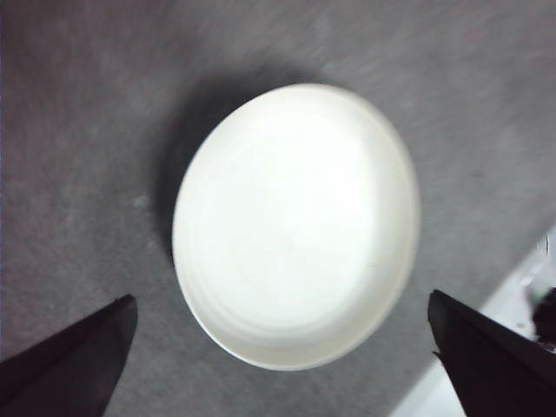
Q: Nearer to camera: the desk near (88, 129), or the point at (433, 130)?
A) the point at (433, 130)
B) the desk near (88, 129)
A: B) the desk near (88, 129)
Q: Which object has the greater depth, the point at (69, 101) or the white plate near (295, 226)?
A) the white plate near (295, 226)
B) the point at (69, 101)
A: A) the white plate near (295, 226)
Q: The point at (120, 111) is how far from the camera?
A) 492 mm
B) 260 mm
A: B) 260 mm
